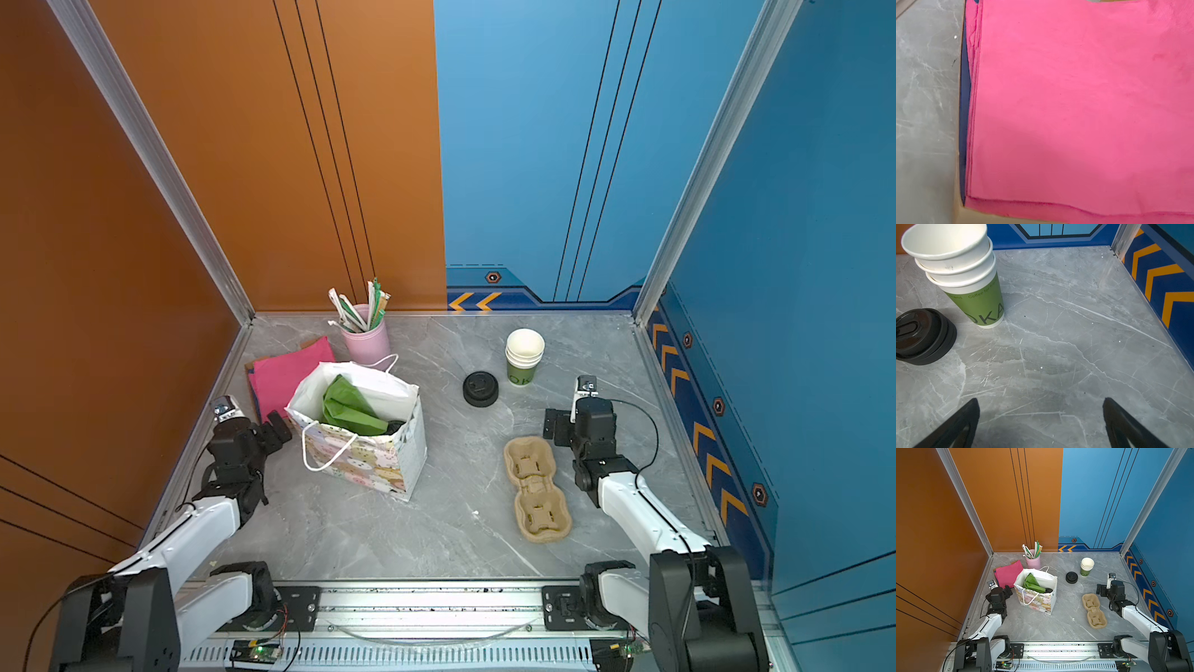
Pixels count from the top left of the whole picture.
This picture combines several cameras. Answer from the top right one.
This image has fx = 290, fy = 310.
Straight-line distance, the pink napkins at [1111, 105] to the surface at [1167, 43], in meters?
0.09

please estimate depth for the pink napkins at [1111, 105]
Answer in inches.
9

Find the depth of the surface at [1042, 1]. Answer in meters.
0.27

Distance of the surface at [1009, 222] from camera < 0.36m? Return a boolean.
True

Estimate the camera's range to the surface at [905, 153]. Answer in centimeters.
20

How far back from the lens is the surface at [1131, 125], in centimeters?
23

